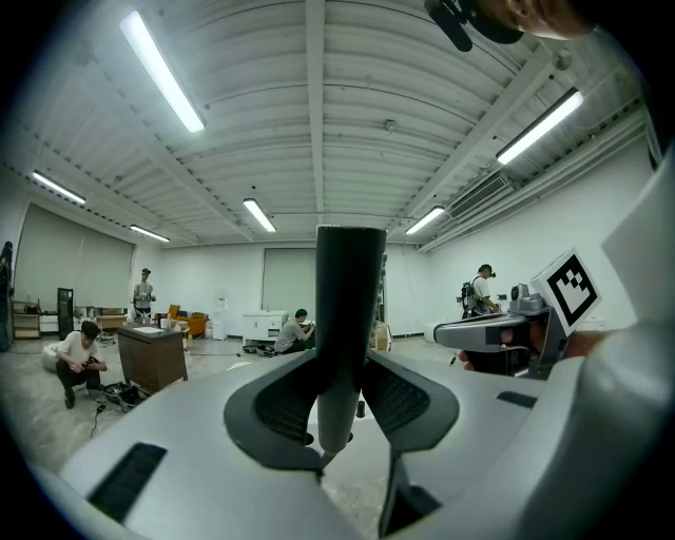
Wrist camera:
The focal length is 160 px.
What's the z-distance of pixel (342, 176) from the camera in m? around 2.14 m
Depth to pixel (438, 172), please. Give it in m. around 1.83 m
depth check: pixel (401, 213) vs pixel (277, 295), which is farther pixel (277, 295)
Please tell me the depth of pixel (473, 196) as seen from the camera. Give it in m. around 2.06 m
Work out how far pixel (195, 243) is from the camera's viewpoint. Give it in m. around 3.79 m
